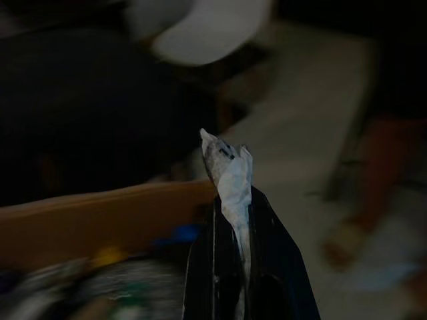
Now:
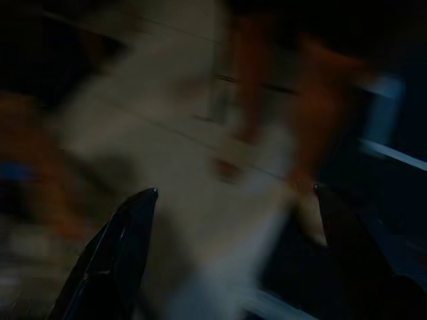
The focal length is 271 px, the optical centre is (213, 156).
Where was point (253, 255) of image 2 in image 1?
out of view
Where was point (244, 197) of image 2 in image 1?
[355, 291]
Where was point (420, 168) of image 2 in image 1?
out of view
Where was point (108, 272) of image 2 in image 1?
on the gripper
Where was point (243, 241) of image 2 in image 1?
out of view
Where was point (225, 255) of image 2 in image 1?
out of view
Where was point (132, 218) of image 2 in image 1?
on the gripper
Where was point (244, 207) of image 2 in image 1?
[354, 304]
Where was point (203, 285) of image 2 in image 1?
out of view
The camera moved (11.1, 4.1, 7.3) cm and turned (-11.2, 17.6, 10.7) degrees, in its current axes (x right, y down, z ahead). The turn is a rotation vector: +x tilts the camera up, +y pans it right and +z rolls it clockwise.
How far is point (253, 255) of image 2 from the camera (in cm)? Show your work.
In image 1: out of view, so can't triangulate
Depth ≈ 86.7 cm
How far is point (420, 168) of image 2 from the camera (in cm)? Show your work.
In image 1: out of view, so can't triangulate
Depth ≈ 96.8 cm
